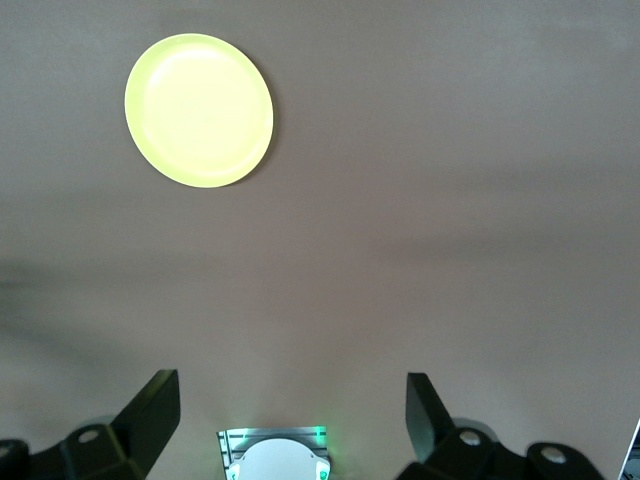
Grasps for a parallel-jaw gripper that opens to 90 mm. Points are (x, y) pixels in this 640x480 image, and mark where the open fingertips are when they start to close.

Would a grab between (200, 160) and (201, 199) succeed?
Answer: Yes

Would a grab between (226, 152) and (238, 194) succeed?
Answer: Yes

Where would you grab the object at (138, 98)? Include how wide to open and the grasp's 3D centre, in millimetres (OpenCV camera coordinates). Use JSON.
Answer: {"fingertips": [[247, 138], [271, 149]], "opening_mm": 34, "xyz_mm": [-83, -130, 512]}

